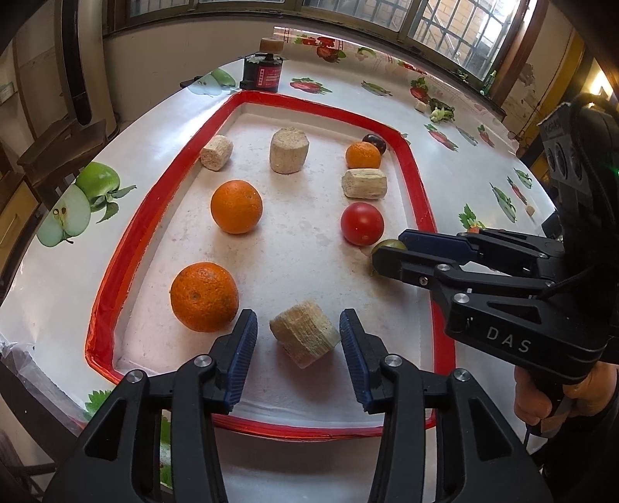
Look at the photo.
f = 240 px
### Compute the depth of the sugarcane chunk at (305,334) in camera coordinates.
That's 0.111 m.

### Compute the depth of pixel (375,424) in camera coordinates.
That's 0.112 m.

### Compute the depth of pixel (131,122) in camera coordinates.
That's 1.397 m.

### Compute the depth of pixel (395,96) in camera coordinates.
That's 0.444 m.

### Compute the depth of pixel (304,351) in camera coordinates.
That's 0.109 m.

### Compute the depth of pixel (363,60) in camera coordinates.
That's 0.446 m.

